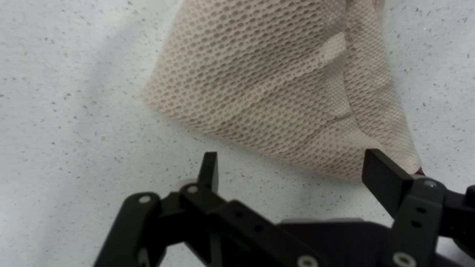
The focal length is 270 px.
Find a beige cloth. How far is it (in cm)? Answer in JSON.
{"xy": [271, 78], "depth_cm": 19.8}
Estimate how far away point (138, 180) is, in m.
0.257
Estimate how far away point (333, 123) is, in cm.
22.2
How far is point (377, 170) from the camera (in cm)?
14.3
